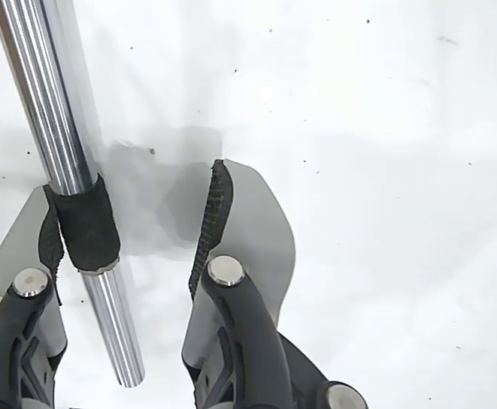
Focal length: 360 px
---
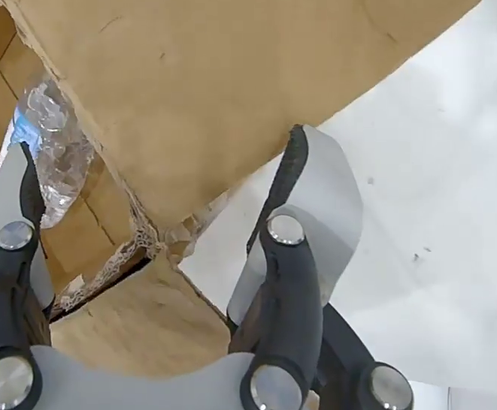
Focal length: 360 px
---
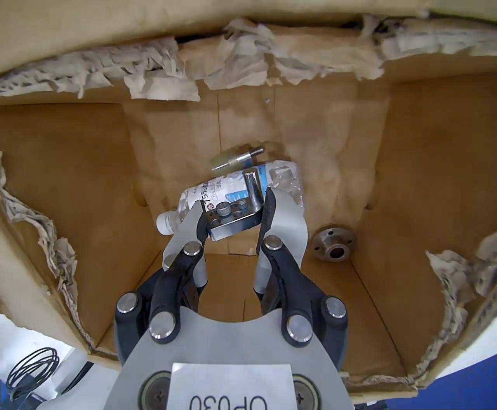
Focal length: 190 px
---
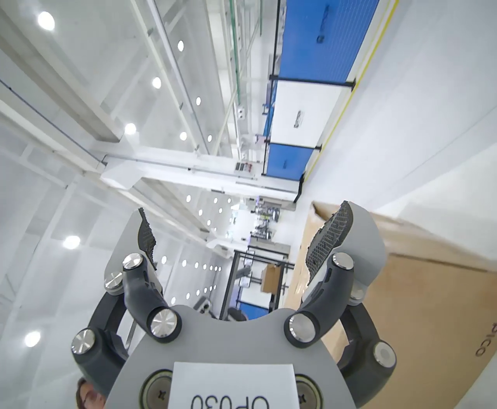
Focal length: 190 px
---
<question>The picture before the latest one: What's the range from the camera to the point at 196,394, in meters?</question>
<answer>0.048 m</answer>
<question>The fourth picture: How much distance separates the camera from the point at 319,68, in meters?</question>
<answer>2.273 m</answer>
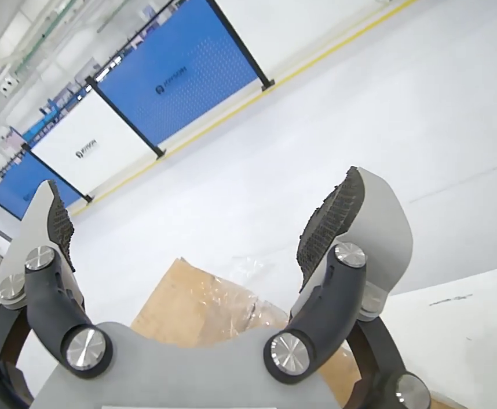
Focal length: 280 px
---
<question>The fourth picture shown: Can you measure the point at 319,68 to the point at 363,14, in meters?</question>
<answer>0.691 m</answer>
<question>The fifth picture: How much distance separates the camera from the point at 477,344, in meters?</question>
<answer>0.266 m</answer>
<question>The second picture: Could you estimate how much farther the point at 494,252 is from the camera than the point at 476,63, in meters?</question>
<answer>0.038 m</answer>
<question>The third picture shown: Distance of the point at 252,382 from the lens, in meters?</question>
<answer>0.050 m</answer>
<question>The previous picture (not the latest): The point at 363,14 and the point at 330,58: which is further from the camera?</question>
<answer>the point at 330,58</answer>
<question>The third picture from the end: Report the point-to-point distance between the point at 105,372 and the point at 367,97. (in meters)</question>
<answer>0.561 m</answer>
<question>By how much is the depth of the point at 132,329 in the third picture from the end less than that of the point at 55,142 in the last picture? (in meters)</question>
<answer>2.751 m</answer>
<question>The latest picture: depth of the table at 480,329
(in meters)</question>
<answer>0.270 m</answer>
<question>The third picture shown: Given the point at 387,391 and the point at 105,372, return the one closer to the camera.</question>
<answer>the point at 387,391</answer>
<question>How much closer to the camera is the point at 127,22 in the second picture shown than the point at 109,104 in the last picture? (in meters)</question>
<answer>2.417 m</answer>
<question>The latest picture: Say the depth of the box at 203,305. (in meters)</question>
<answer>0.245 m</answer>
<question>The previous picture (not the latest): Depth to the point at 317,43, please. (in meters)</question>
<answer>2.024 m</answer>
